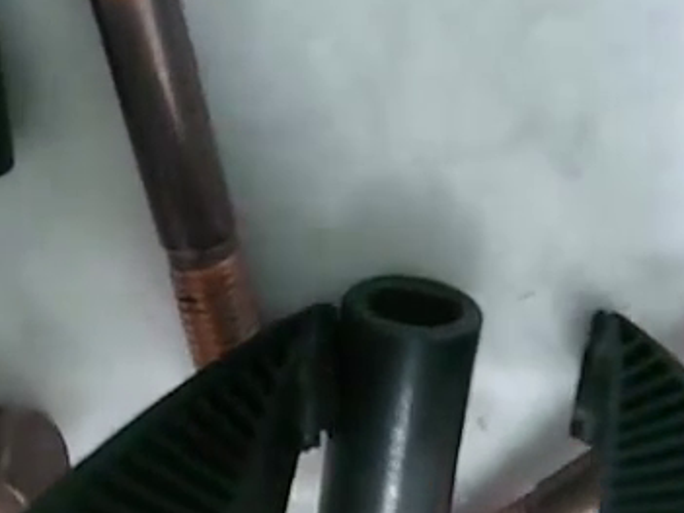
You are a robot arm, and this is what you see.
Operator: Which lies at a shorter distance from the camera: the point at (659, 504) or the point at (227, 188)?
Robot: Looks like the point at (659, 504).
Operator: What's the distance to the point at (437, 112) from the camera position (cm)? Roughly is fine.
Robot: Depth: 12 centimetres.
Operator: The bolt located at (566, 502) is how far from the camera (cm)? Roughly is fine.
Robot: 13 centimetres from the camera.
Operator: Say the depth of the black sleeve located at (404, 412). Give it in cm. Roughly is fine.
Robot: Close to 12 centimetres.
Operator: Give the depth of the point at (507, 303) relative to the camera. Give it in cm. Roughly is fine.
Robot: Looks like 13 centimetres.
